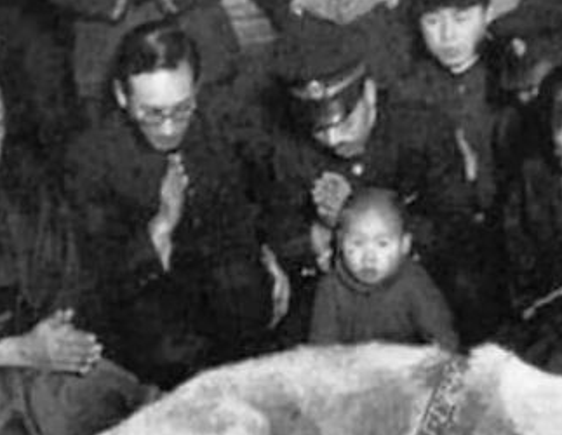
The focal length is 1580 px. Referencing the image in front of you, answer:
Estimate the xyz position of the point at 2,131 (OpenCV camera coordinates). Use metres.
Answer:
(-0.54, -0.17, 3.12)

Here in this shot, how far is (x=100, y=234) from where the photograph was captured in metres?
3.26

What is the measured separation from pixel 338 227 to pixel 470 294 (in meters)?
0.29

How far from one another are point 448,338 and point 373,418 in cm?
39

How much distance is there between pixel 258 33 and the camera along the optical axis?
3.20 m

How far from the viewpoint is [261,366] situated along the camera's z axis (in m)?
2.75

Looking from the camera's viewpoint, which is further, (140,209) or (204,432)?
(140,209)

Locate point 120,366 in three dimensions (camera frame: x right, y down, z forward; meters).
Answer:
(-0.32, 0.30, 3.18)

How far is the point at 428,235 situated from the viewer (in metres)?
3.00

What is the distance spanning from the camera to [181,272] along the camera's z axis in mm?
3197

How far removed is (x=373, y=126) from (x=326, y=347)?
48 cm

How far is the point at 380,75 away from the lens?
3082 millimetres

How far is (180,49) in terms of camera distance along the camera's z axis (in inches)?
122

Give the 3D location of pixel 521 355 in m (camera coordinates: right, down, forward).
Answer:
(0.45, 0.26, 2.93)

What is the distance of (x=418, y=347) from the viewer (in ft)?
9.03

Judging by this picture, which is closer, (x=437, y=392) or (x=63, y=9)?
(x=437, y=392)

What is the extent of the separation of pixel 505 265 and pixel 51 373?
90 centimetres

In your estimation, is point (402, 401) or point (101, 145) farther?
point (101, 145)

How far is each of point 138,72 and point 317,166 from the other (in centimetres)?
40

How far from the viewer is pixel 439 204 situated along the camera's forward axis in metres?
3.04

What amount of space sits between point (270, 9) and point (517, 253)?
2.26 ft
